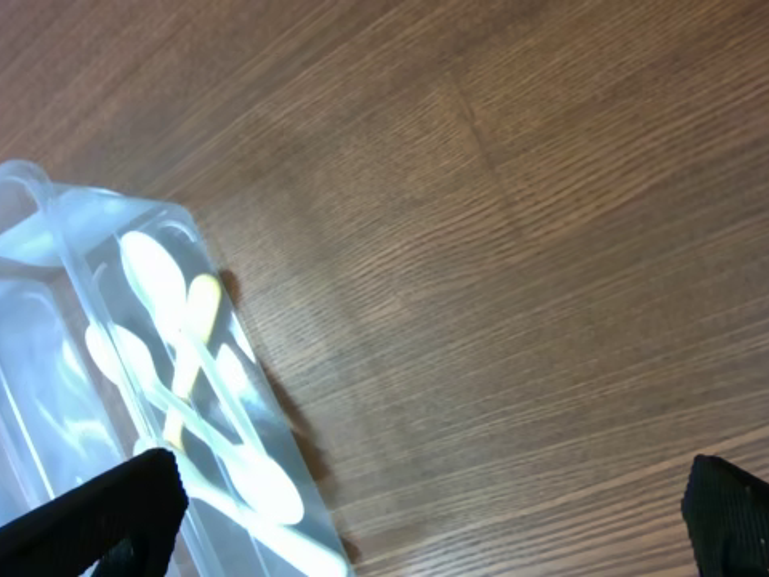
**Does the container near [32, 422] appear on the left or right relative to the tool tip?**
left

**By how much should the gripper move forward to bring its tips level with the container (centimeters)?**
23.6

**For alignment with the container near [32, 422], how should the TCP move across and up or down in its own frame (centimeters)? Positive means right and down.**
-30.2, 18.2

